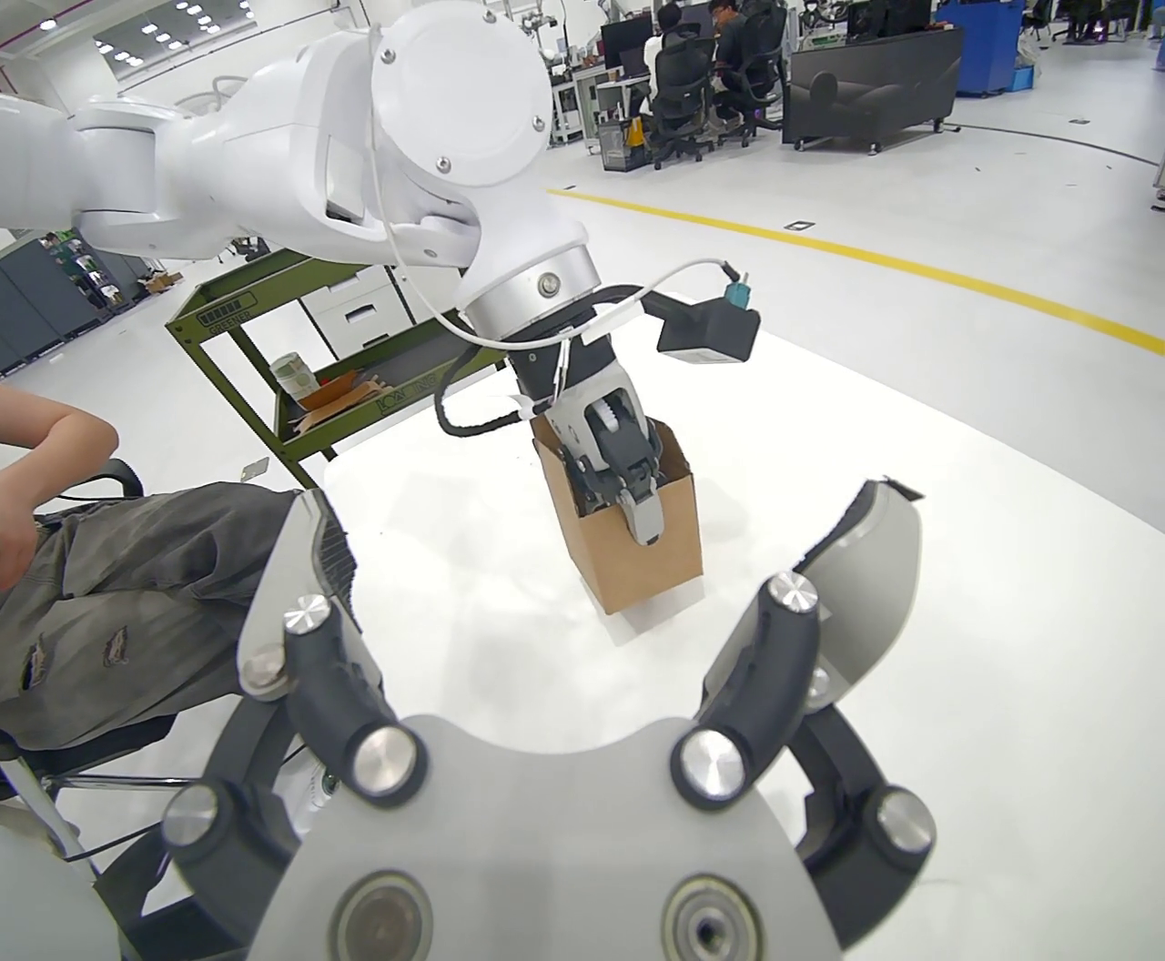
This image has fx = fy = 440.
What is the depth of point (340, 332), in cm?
173.9
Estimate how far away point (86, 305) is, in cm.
359.4
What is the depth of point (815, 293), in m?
1.691
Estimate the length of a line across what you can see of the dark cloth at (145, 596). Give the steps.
Actual span ≈ 29.8 cm
Edge pixels: (128, 500), (166, 715)
Span in pixels = √((166 - 128)² + (715 - 500)²) = 218 px
